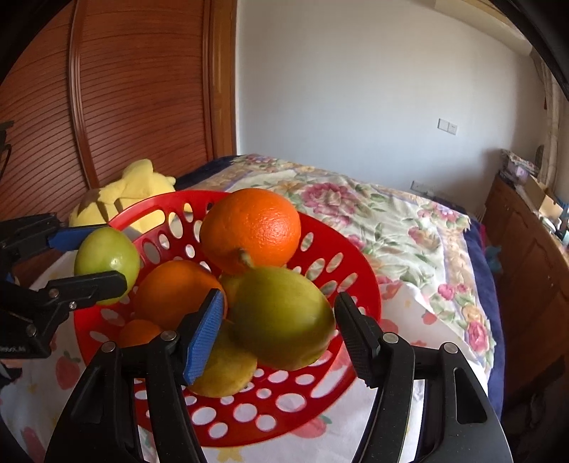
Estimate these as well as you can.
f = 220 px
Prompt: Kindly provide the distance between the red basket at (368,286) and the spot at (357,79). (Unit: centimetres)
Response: They're about 181.8 centimetres apart.

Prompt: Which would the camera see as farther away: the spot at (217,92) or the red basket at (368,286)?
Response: The spot at (217,92) is further.

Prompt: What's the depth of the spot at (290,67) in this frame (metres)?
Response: It's 1.480 metres away.

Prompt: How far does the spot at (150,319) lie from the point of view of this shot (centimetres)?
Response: Maybe 13.7 centimetres.

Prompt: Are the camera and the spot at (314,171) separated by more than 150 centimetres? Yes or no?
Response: no

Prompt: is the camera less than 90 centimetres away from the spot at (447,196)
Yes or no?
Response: no

